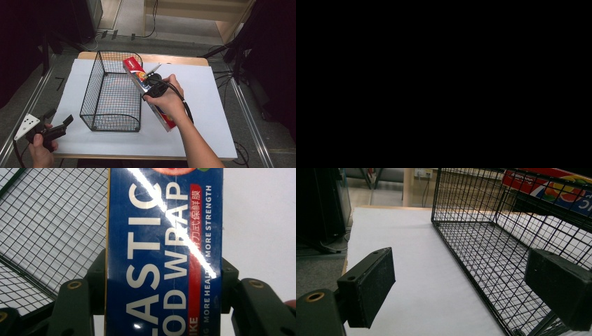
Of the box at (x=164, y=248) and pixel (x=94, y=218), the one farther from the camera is pixel (x=94, y=218).
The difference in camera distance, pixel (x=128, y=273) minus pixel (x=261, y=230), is -171 mm.
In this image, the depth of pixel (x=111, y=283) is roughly 70 mm.
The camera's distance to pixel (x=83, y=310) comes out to 55 mm.
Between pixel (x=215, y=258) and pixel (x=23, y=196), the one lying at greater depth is pixel (x=23, y=196).
